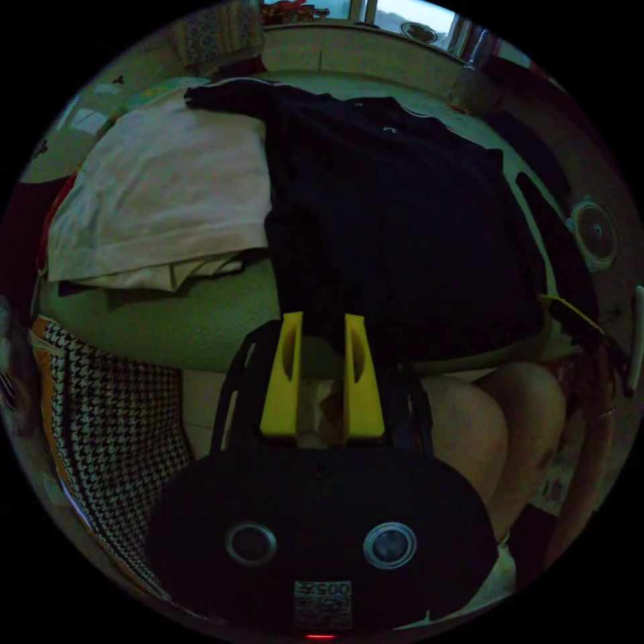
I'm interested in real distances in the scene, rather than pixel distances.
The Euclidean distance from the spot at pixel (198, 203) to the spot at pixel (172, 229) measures 1.7 in.
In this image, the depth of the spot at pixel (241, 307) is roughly 9.1 in.
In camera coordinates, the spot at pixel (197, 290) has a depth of 8.8 in.
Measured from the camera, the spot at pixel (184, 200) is 6.1 in away.
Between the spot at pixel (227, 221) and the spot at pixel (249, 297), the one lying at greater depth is the spot at pixel (249, 297).
